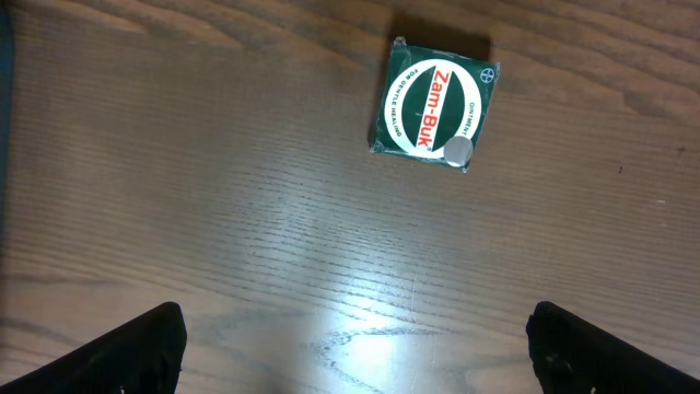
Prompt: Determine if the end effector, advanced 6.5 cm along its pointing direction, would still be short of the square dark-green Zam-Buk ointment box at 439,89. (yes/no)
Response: Yes

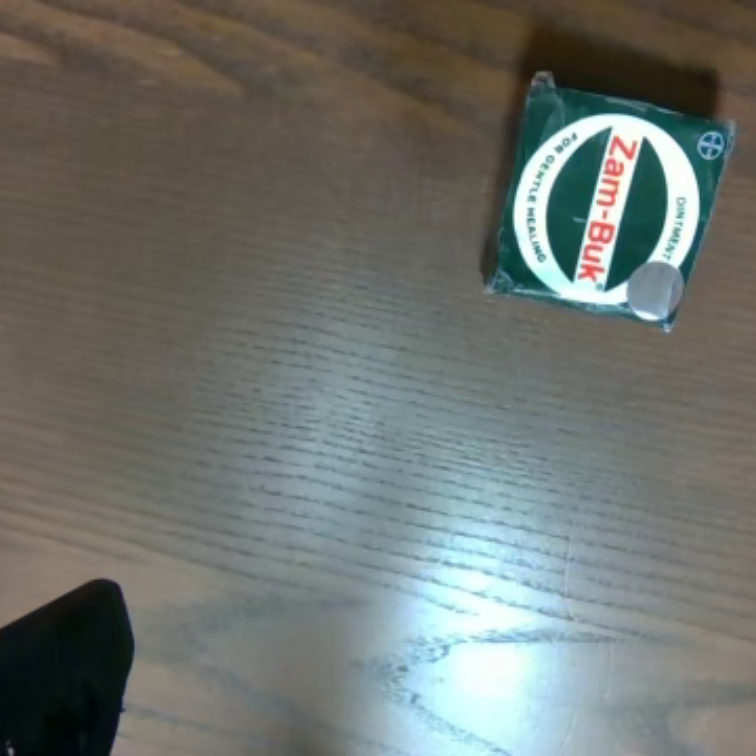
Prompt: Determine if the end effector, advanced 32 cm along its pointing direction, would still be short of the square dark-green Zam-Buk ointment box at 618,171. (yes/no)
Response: No

